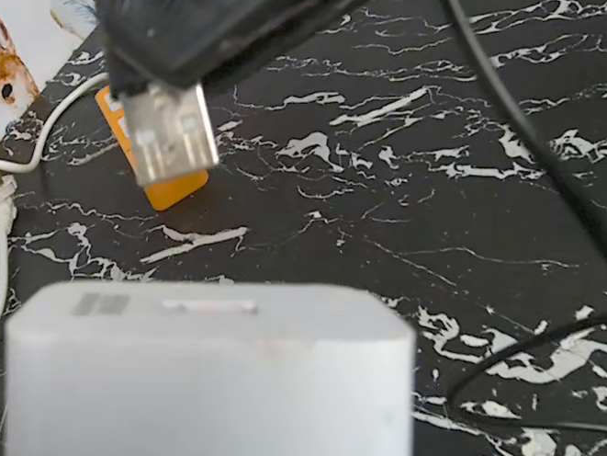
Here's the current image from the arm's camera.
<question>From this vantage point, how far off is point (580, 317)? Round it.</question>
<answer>33 cm</answer>
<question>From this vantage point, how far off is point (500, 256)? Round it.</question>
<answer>36 cm</answer>
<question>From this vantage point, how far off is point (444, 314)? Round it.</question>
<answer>35 cm</answer>
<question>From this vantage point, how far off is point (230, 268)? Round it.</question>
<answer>41 cm</answer>
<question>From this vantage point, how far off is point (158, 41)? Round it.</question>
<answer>8 cm</answer>
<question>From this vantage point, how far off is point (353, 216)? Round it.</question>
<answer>41 cm</answer>
